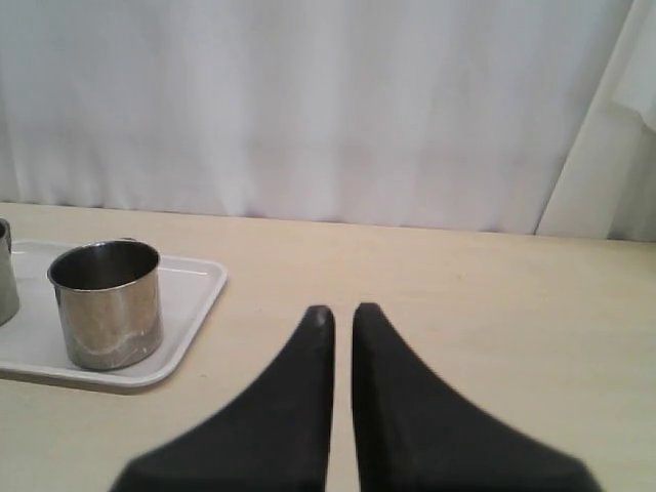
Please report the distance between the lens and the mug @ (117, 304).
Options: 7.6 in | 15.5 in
15.5 in
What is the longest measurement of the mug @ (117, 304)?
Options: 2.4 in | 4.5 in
4.5 in
